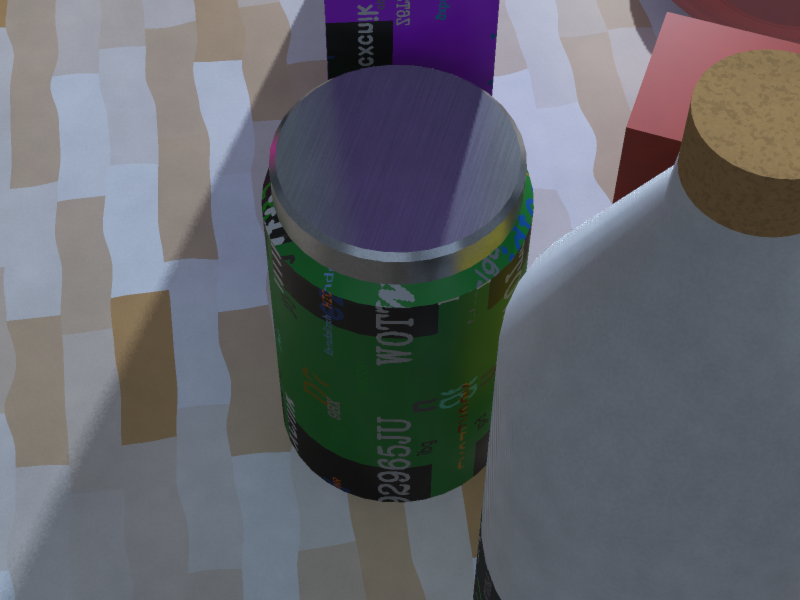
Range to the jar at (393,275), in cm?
It's roughly 47.2 cm from the lens.
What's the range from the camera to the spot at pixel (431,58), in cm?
Somewhere near 52.0 cm.
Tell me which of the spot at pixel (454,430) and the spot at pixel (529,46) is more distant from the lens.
The spot at pixel (529,46), by depth.
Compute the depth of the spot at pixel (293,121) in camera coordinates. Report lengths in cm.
Around 49.5 cm.
